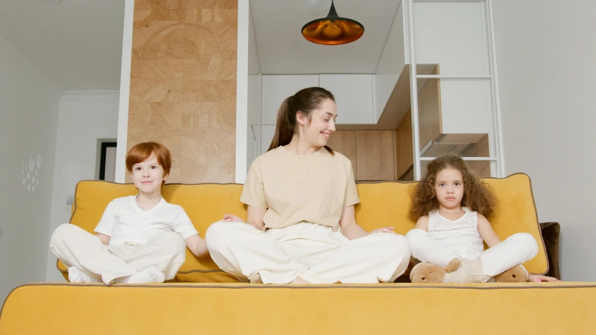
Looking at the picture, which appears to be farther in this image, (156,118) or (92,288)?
(156,118)

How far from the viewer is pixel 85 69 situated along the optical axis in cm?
537

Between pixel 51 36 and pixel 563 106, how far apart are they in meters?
4.07

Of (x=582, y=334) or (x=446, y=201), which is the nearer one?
(x=582, y=334)

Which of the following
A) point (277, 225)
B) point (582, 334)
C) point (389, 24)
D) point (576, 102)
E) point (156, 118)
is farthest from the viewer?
point (389, 24)

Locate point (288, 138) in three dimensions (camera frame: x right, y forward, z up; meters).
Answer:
(-0.04, 2.34, 0.13)

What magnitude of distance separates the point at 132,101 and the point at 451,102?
7.18 ft

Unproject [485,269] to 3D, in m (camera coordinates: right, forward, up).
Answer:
(0.60, 1.73, -0.33)

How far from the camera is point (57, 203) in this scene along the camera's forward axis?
579 centimetres

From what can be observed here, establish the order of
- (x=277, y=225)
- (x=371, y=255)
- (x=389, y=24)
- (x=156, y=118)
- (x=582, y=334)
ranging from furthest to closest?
(x=389, y=24) → (x=156, y=118) → (x=277, y=225) → (x=371, y=255) → (x=582, y=334)

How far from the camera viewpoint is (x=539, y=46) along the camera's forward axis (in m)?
2.83

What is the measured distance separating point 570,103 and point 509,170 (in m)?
0.97

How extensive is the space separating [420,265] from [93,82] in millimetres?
4894

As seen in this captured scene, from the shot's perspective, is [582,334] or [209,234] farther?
[209,234]

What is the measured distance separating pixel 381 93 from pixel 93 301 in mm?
4117

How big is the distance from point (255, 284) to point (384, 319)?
1.10 ft

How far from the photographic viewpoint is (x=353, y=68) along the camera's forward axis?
214 inches

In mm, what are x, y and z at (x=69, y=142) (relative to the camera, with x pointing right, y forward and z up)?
(-2518, 5922, 273)

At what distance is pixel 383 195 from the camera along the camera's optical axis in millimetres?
2172

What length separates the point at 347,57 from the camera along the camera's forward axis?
513 cm

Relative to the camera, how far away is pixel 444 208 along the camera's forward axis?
2.20 metres

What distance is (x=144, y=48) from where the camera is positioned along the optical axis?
3752 millimetres

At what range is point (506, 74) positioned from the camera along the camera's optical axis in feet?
11.4
